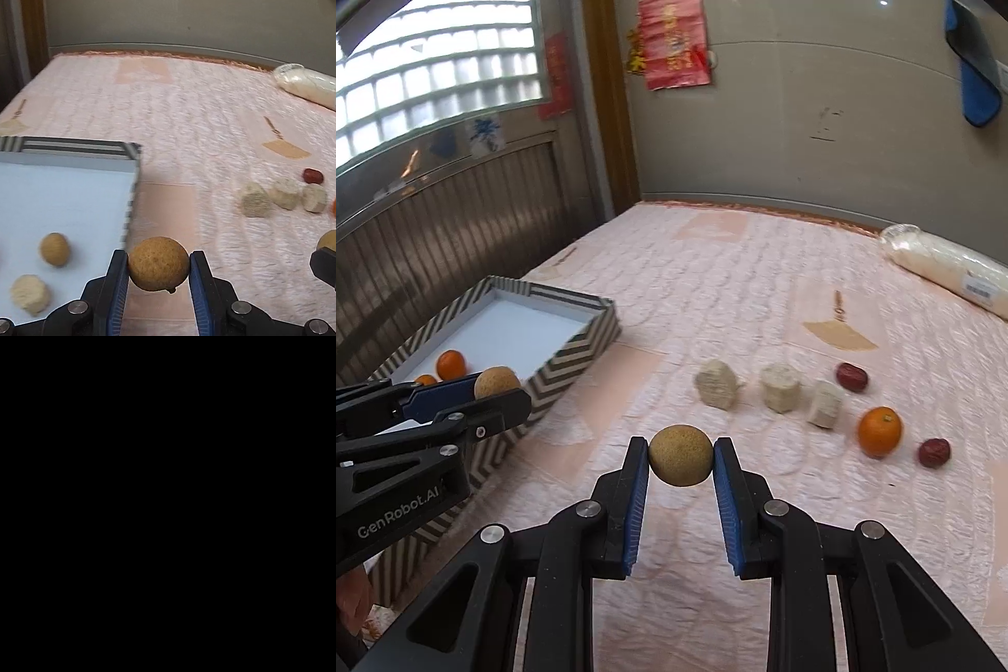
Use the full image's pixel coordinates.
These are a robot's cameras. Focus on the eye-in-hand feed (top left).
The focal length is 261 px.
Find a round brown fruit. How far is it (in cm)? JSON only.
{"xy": [159, 270], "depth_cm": 10.7}
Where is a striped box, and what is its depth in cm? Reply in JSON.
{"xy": [133, 184], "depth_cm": 20.3}
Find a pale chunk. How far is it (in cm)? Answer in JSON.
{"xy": [30, 294], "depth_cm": 15.3}
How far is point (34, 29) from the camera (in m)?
0.55
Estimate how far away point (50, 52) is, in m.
0.66
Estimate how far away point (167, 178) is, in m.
0.26
